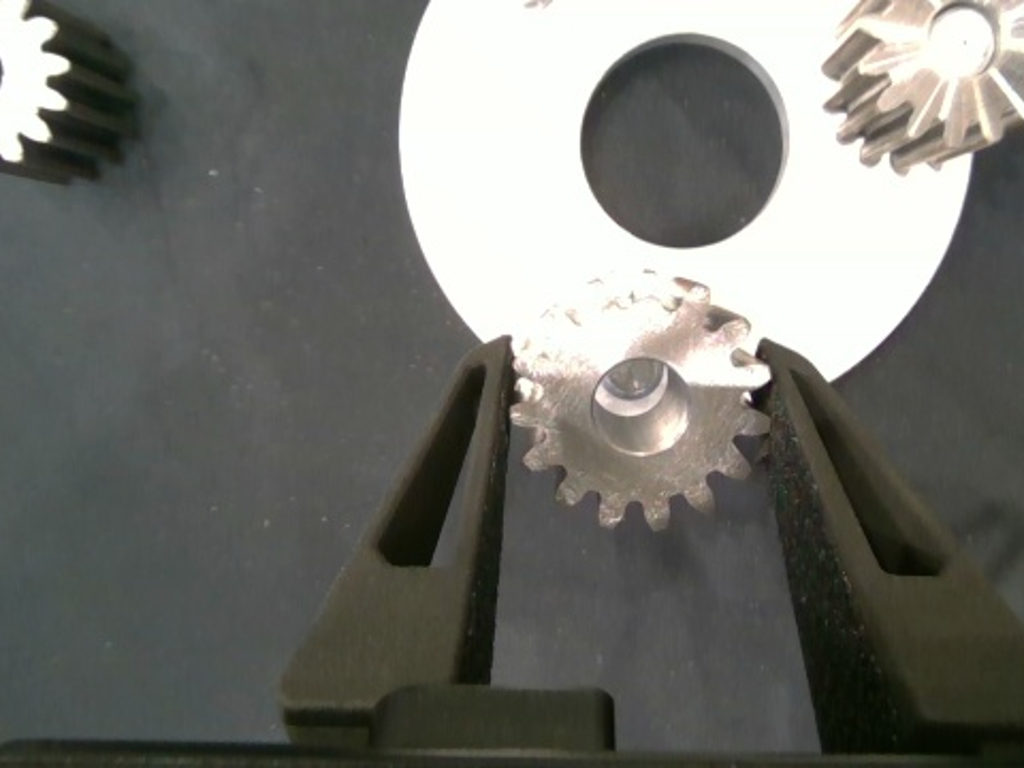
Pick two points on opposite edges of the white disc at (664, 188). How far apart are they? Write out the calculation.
Actual size: about 13.7 cm
Opposite edges: (406, 188), (965, 188)
Size in the image = 965 - 406 = 559 px
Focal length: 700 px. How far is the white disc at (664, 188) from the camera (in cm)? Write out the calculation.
Depth = focal length * actual size / size in the image = 700 * 13.7 / 559 = 17.2 cm
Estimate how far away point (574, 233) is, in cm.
17.1
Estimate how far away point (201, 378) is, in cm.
18.5
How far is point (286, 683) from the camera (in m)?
0.066
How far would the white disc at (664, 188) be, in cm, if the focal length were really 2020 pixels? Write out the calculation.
Depth = focal length * actual size / size in the image = 2020 * 13.7 / 559 = 49.5 cm
